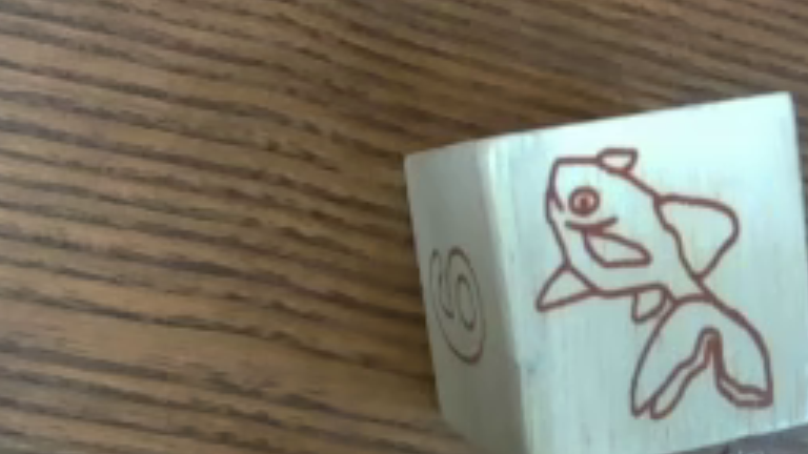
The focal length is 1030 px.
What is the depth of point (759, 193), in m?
0.091
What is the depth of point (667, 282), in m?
0.090
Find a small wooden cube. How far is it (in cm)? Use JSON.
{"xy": [610, 231], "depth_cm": 8.9}
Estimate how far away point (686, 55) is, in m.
0.120
